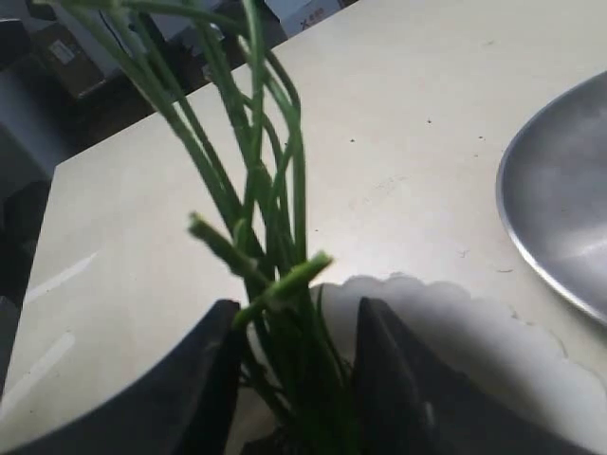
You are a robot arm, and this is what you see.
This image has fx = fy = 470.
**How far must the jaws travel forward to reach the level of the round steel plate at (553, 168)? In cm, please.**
16.3 cm along the approach axis.

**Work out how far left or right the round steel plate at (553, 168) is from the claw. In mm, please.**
149 mm to the right, roughly.

